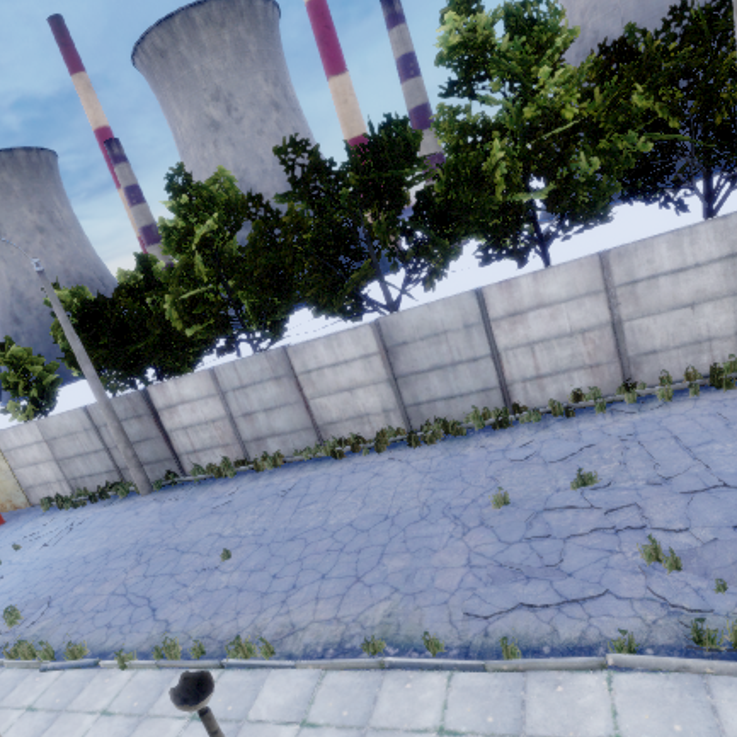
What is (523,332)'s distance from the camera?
596 inches

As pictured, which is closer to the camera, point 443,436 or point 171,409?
point 443,436

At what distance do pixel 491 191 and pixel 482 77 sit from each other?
309 centimetres

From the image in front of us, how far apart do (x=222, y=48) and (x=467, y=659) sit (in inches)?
3676

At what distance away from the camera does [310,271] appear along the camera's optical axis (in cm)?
1929

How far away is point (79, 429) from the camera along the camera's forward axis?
2064 cm

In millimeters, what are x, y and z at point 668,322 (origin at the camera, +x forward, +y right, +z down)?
(14148, 7286, -1035)

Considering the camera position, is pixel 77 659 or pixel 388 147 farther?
pixel 388 147

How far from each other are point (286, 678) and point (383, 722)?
1.93 m

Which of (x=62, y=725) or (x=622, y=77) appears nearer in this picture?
(x=62, y=725)

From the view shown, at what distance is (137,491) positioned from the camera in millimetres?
19679

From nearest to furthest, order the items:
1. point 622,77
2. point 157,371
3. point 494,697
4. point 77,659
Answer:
point 494,697 → point 77,659 → point 622,77 → point 157,371

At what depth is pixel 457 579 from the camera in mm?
9305

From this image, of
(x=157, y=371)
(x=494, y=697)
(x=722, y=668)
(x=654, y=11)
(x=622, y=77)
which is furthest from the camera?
(x=654, y=11)

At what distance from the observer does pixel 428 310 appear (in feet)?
51.4

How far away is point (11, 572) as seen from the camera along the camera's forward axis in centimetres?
1612

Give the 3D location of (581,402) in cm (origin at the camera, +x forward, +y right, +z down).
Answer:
(1484, 557, 98)

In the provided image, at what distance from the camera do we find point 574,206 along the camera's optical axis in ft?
56.9

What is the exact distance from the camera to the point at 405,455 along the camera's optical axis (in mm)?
15427

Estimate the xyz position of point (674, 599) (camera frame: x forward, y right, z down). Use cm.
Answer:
(743, 413, 317)

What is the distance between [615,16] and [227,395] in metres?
72.8

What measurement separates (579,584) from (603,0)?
8007 centimetres

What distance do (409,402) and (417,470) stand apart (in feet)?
9.59
